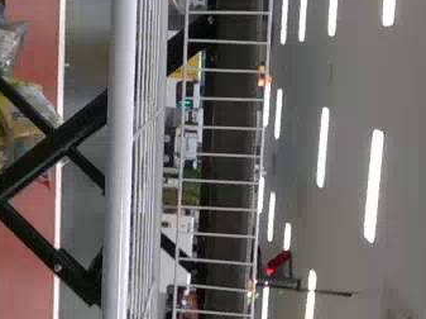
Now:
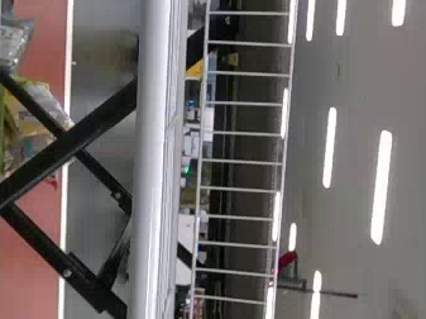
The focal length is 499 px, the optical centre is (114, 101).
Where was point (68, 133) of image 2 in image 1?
[57, 131]
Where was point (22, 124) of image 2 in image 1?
[14, 125]
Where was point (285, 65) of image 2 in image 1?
[261, 62]
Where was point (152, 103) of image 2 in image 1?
[119, 92]
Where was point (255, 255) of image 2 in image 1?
[236, 244]
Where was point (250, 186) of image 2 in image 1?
[230, 179]
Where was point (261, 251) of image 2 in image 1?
[240, 241]
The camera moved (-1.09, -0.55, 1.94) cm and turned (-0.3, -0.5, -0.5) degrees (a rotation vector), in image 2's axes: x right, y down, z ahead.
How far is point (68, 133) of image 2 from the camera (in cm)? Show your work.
In image 1: (57, 131)
Lens distortion: small
With the camera's turn undone = (57, 131) rotated by (0.3, 0.5, 0.5) degrees = (61, 128)
Disparity in x = 61 - 68 = -7 px, too small to triangulate
Depth ≈ 64.5 cm
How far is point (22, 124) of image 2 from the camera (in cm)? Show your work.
In image 1: (14, 125)
Lens distortion: small
With the camera's turn undone = (14, 125) rotated by (0.3, 0.5, 0.5) degrees = (18, 121)
Disparity in x = 18 - 22 = -4 px, too small to triangulate
Depth ≈ 120.3 cm
